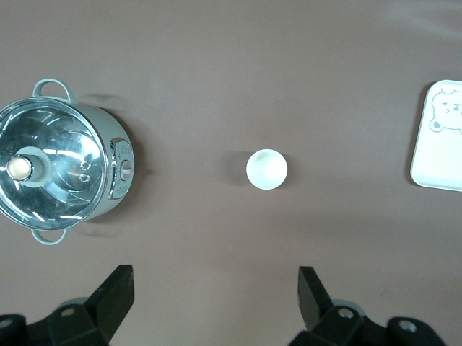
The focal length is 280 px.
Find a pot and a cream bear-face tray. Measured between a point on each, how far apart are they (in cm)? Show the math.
Pot: pixel (68, 160), depth ≈ 54.0 cm
Cream bear-face tray: pixel (437, 161), depth ≈ 58.6 cm
Gap in the image plane ≈ 75.2 cm
Depth gap = 58.6 - 54.0 = 4.6 cm
Total distance = sqrt(gap in the image plane^2 + depth gap^2) = sqrt(75.2^2 + 4.6^2) = 75.3 cm
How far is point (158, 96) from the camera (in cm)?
60.8
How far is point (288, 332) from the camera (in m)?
0.655
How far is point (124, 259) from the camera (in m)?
0.657
